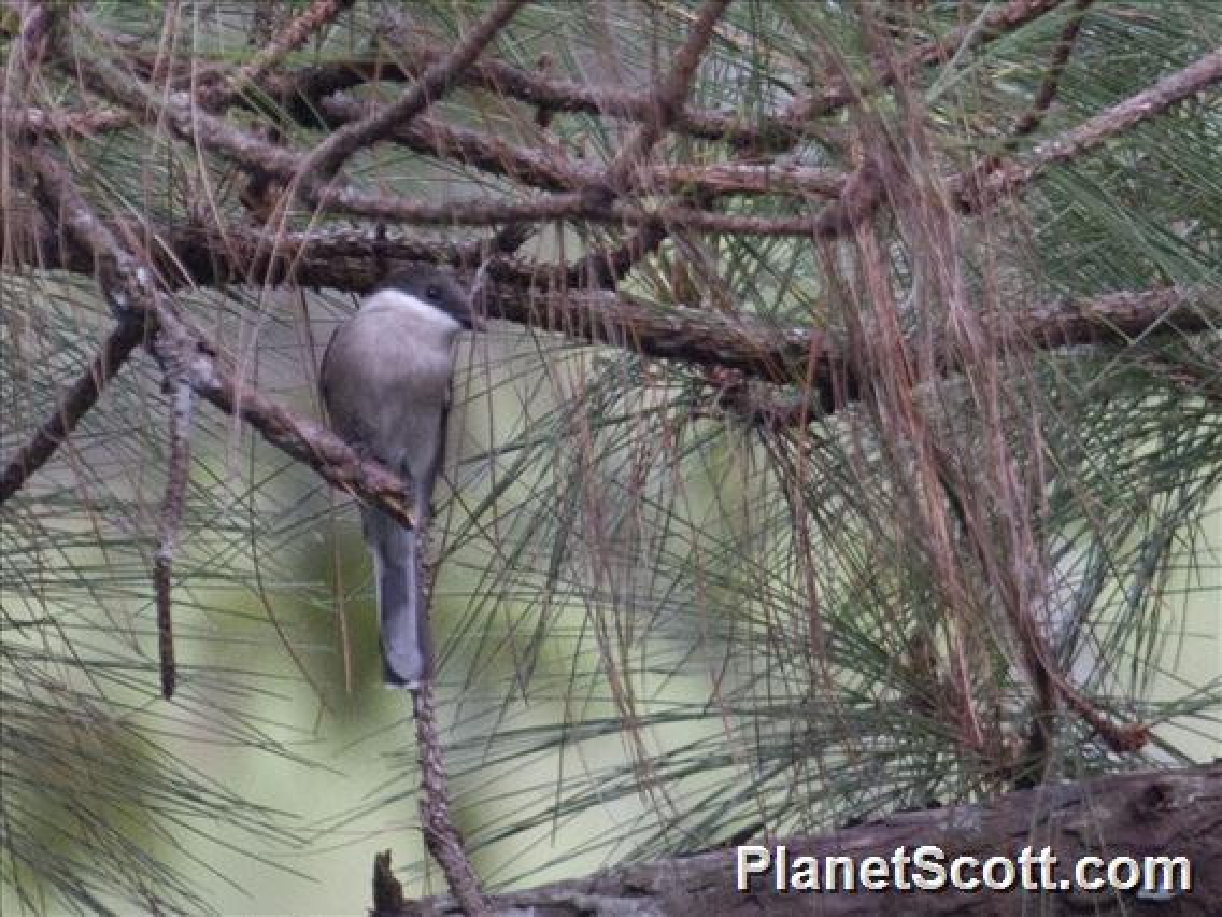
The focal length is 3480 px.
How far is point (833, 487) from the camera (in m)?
1.247
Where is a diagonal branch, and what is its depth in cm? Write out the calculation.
Position in the image: (201, 349)
Endpoints: (29, 156), (411, 522)
Apparent span = sqrt((411 - 29)**2 + (522 - 156)**2) = 529 px
Actual span ~ 17.3 cm
Depth = focal length * actual span / apparent span = 3480 * 17.3 / 529 = 113.8 cm
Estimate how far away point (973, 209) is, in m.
1.182
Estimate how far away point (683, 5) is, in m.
1.164
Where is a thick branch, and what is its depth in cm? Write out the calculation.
Position in the image: (629, 313)
Endpoints: (18, 252), (1205, 330)
Apparent span = sqrt((1205 - 18)**2 + (330 - 252)**2) = 1190 px
Actual span ~ 42.9 cm
Depth = focal length * actual span / apparent span = 3480 * 42.9 / 1190 = 125.5 cm
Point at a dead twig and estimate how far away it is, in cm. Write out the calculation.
Position in the image: (171, 522)
Endpoints: (153, 345), (162, 694)
Apparent span = sqrt((162 - 153)**2 + (694 - 345)**2) = 349 px
Actual span ~ 10.8 cm
Depth = focal length * actual span / apparent span = 3480 * 10.8 / 349 = 107.7 cm
